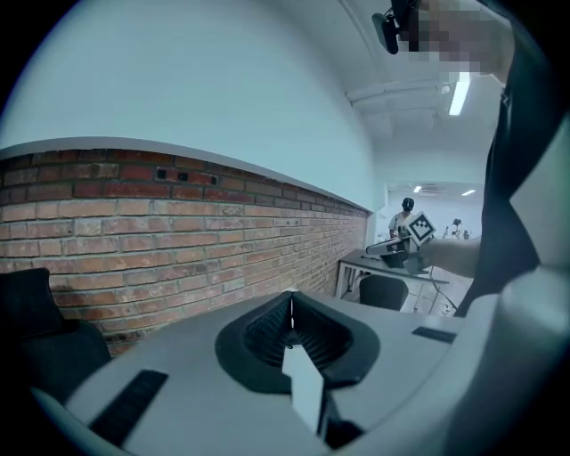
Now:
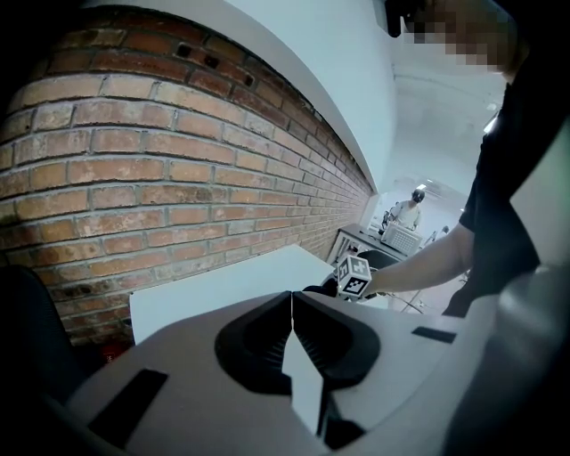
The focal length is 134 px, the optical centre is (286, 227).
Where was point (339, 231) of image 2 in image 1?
[340, 262]
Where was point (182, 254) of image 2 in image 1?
[192, 310]
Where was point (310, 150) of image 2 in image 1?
[281, 209]
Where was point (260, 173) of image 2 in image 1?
[240, 242]
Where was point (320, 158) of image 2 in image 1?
[293, 211]
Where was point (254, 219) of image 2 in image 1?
[244, 276]
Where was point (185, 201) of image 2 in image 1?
[189, 275]
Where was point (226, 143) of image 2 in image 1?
[209, 230]
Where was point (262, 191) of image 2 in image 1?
[245, 254]
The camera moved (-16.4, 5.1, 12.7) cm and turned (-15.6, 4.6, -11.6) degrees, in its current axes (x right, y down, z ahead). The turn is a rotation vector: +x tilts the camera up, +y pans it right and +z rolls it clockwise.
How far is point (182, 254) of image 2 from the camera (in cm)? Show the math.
Same point in image 1: (192, 310)
Lens distortion: too large to triangulate
Estimated depth ≈ 34.6 cm
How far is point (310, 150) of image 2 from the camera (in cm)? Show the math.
Same point in image 1: (281, 209)
Lens distortion: too large to triangulate
Estimated depth ≈ 59.4 cm
